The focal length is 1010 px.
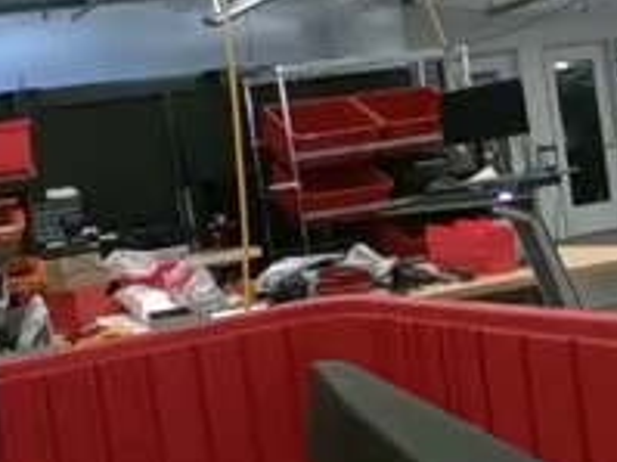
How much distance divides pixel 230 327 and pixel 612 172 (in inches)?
235.75

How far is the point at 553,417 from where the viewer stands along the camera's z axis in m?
0.514

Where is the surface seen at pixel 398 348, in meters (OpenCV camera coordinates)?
(0.048, 0.068, 0.610)

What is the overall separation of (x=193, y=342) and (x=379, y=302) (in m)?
0.117

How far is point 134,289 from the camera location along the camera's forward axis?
2.843 m

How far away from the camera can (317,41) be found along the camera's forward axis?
605.9cm

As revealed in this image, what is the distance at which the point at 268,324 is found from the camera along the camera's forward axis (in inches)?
23.84

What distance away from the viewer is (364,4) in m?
6.177

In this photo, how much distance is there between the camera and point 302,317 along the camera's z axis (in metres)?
0.615

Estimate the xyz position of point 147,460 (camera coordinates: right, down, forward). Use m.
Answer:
(-0.090, 0.129, 0.564)

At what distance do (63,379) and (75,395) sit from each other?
0.037ft

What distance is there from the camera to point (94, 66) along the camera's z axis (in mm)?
5587

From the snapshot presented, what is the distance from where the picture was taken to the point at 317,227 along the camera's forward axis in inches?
182.67

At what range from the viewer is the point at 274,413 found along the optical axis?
1.968ft

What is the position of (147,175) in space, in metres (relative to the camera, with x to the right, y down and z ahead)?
(-0.730, -0.252, 4.565)
